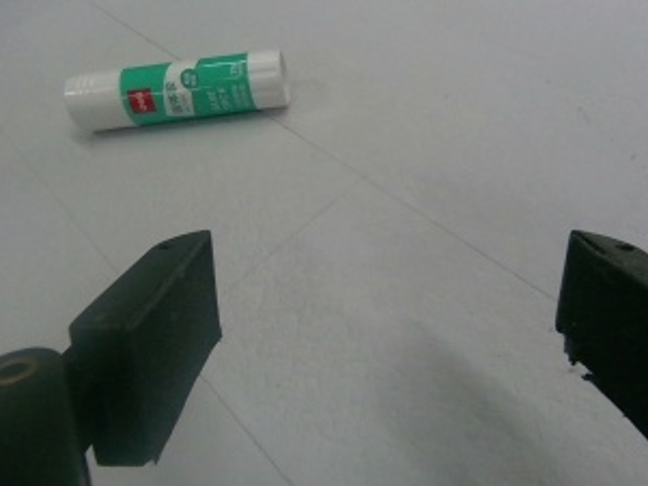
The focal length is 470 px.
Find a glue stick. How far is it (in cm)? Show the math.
Position in the image: (160, 93)
Opposite edges: (65, 105), (285, 77)
Span in the image = √((285 - 65)² + (105 - 77)²) = 222 px
True span ≈ 9.8 cm
Depth = focal length × true span / span in the image = 470 × 9.8 / 222 = 20.7 cm
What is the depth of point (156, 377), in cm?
6.9
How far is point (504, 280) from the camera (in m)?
0.154
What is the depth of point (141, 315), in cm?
6.6
